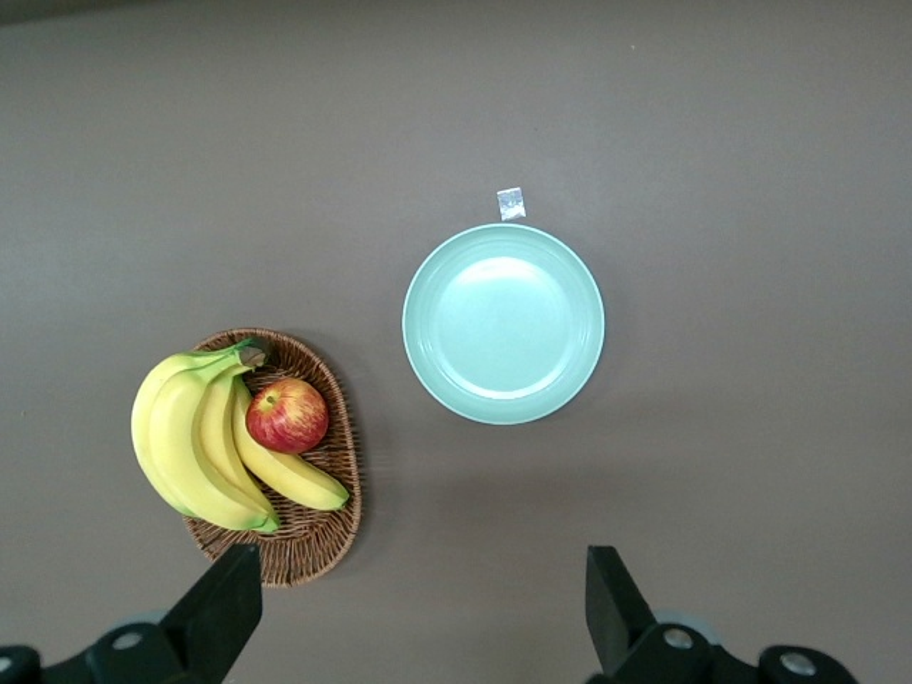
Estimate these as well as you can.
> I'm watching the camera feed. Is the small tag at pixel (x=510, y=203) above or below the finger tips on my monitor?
Above
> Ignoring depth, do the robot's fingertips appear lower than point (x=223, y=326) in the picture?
Yes
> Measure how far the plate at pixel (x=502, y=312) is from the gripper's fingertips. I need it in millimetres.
Roughly 408mm
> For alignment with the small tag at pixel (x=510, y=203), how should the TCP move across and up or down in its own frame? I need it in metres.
0.060m to the right / 0.172m up
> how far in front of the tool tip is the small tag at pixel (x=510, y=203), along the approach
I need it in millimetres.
Roughly 402mm
